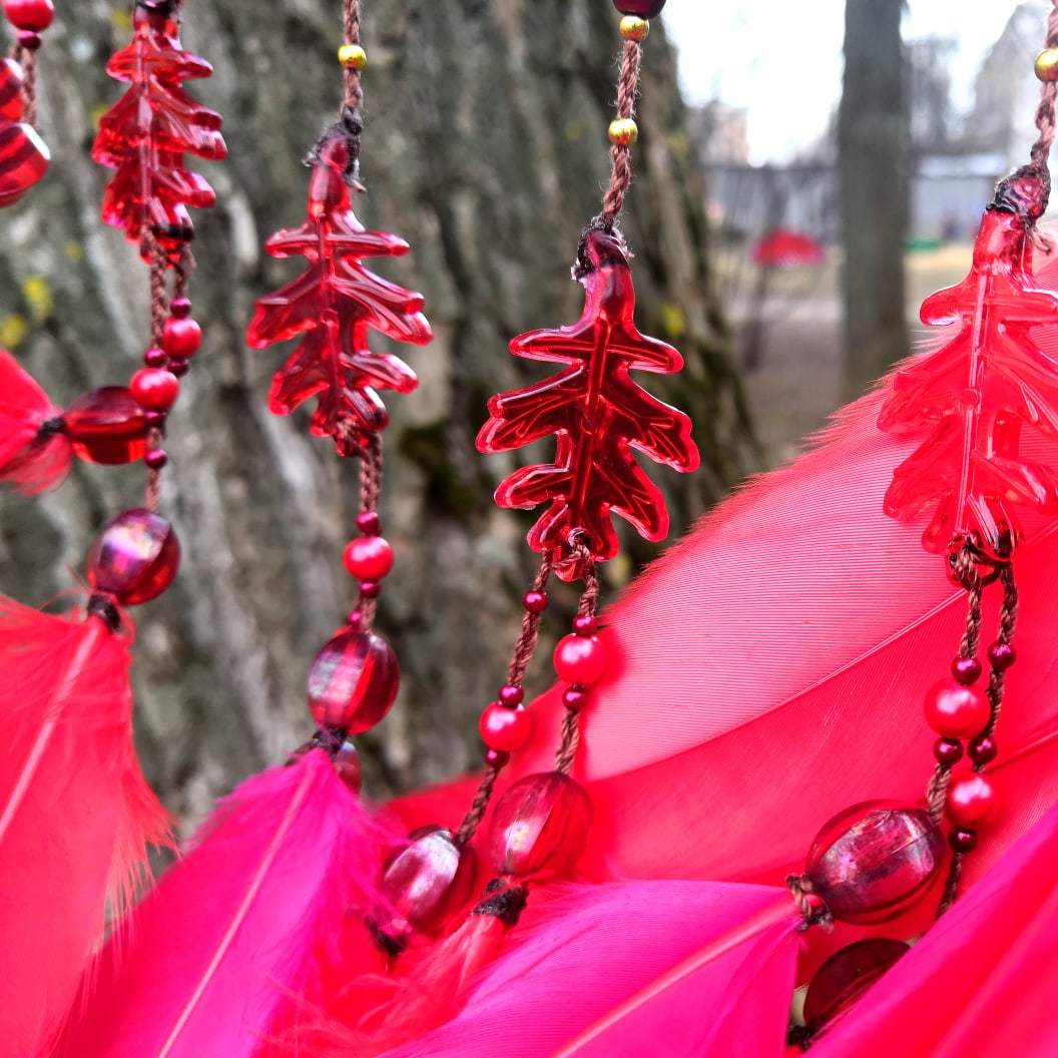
What's the z-distance of the oval glass bead at 875,861 from the camera?
A: 43.6 cm
B: 26.0 cm
C: 15.5 cm
D: 73.1 cm
C: 15.5 cm
How wide should I open the fingers to get around the oval glass bead at 875,861, in centimetres?
1.1 cm.
Give the 3D distance separating the translucent red leaf pendant at 988,391 and the oval glass bead at 875,861.
A: 2.5 cm
B: 4.5 cm
B: 4.5 cm
